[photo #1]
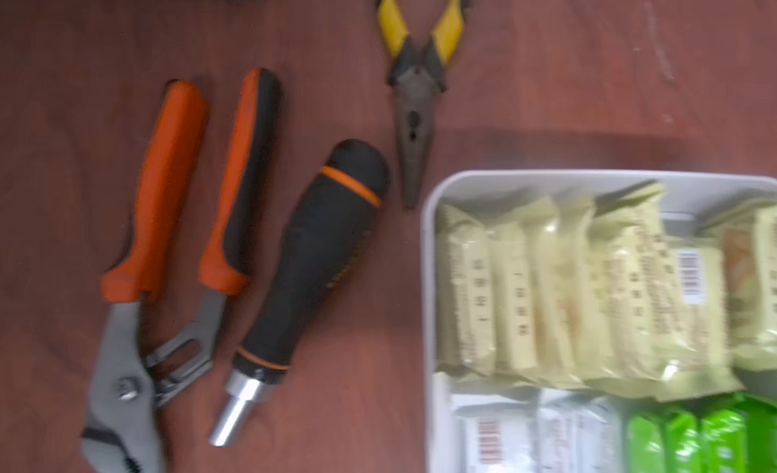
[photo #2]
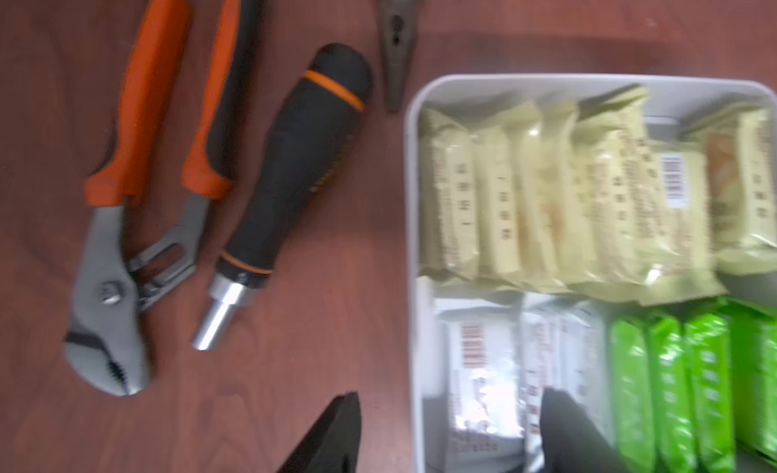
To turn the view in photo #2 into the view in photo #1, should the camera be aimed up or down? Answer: up
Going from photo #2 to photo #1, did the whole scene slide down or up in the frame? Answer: down
